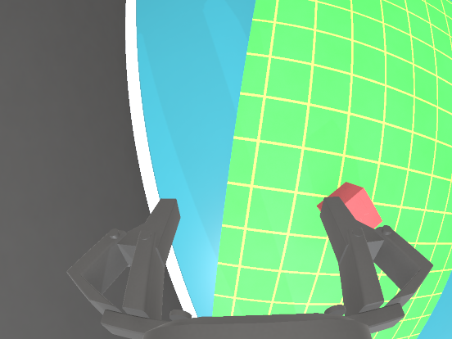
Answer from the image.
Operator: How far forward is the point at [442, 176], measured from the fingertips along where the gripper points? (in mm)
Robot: 67 mm.
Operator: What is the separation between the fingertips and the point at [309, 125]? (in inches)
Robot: 4.1 in.
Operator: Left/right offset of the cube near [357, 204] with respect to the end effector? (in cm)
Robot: 7.9 cm to the right.
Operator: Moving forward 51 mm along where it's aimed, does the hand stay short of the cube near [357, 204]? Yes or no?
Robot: No.
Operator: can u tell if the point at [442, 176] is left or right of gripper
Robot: Right.
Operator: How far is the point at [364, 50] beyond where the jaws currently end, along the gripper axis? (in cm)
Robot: 11.9 cm.
